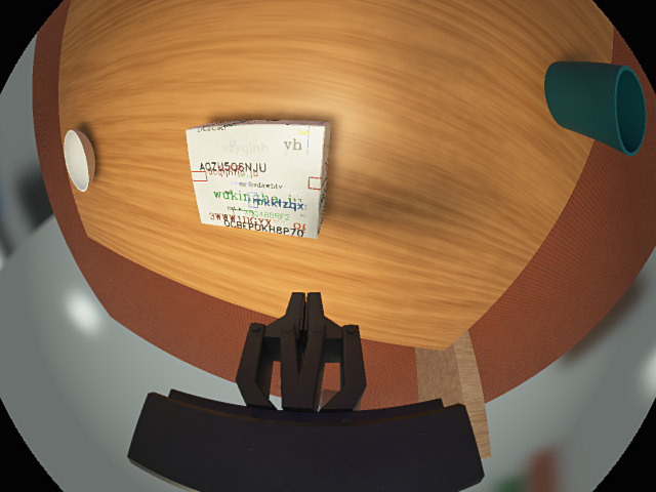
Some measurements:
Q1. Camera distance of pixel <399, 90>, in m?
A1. approximately 0.127 m

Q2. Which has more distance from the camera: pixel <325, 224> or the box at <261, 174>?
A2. pixel <325, 224>

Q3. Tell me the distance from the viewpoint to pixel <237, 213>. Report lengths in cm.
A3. approximately 16.8 cm

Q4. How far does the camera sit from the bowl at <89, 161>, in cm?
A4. approximately 15.9 cm

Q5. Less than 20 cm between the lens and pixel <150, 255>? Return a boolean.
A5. false

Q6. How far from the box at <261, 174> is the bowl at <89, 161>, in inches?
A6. approximately 10.9 in

